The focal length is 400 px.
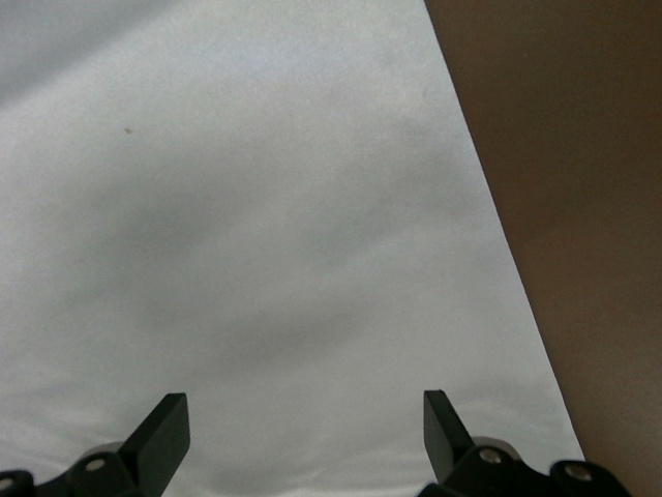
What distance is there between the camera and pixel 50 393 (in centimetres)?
24.2

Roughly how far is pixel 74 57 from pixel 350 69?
12.1cm

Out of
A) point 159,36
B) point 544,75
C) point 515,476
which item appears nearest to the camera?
point 515,476

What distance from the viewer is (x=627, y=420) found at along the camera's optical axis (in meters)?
0.29

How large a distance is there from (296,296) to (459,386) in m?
0.13

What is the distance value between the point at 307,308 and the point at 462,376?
0.375 ft

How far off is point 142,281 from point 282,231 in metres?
0.08

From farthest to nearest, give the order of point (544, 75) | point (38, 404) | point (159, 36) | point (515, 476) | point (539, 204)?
point (38, 404), point (539, 204), point (544, 75), point (159, 36), point (515, 476)

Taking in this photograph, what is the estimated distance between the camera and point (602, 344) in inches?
10.27

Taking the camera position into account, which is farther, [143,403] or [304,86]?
[143,403]

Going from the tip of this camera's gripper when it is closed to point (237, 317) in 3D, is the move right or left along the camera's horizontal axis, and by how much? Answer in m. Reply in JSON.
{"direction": "left", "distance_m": 0.045}

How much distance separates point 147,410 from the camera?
25.3 centimetres

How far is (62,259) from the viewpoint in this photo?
0.687ft

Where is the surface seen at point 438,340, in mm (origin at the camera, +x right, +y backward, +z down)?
(65, -247, 56)

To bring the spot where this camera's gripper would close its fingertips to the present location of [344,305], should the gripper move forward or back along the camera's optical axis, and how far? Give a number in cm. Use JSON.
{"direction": "forward", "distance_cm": 6.9}

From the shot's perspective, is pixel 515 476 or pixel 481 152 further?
pixel 481 152

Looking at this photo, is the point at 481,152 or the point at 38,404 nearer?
the point at 481,152

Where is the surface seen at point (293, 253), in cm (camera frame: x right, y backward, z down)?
(-2.2, -21.8, 0.2)

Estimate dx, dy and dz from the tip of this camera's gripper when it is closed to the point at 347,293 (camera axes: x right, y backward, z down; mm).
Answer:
(19, -66, -35)

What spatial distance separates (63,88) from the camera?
178 millimetres

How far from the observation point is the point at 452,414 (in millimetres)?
127

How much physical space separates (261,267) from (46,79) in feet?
0.43

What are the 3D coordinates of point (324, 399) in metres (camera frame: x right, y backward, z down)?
(-0.006, -0.260, 0.097)

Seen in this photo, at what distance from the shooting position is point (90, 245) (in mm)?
208

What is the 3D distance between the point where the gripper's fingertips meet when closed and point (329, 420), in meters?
0.12

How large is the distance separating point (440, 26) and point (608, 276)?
0.18 m

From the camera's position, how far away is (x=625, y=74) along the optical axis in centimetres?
19.6
